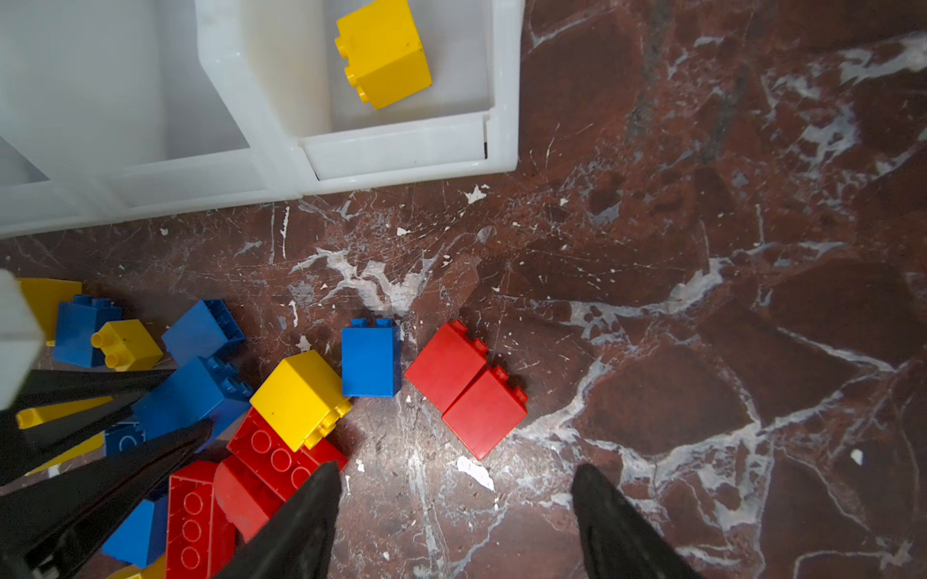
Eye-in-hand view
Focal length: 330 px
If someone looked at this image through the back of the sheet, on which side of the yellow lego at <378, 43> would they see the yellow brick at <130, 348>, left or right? right
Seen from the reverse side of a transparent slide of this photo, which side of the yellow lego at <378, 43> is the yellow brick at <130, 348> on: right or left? right
